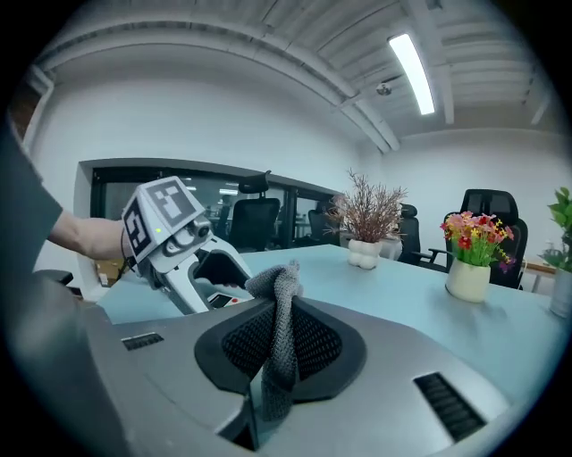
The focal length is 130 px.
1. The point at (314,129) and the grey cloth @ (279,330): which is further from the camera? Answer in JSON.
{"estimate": "point at (314,129)"}
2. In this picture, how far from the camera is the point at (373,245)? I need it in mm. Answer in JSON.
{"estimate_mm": 357}
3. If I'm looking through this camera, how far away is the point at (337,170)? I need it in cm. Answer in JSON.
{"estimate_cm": 247.4}
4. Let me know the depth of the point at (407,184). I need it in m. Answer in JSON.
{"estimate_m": 2.193}
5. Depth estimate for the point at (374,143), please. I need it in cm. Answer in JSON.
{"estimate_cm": 259.0}
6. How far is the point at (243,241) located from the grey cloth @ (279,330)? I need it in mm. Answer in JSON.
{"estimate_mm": 1182}
